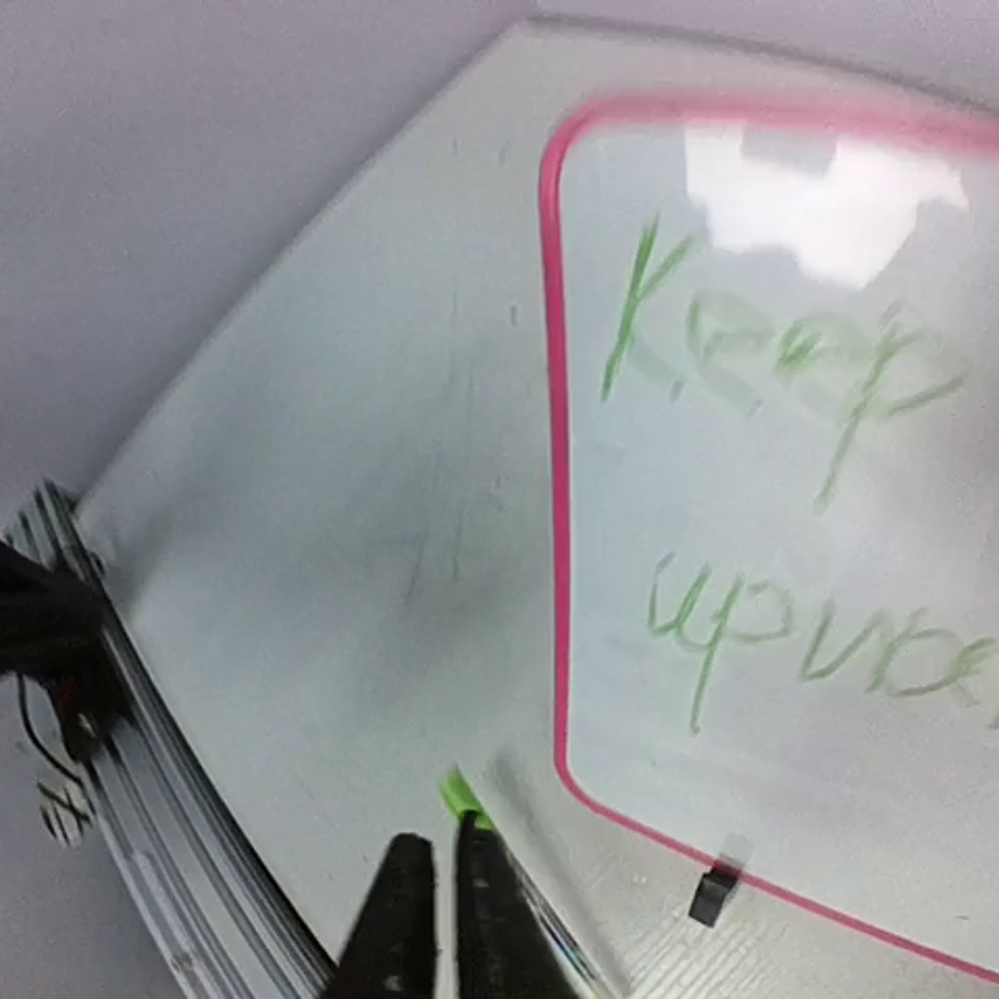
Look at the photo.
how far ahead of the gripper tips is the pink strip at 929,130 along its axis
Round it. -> Approx. 7 cm
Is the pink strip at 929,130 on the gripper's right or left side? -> Right
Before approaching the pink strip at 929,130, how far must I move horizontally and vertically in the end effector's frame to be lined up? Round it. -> Right: 10 cm, up: 11 cm
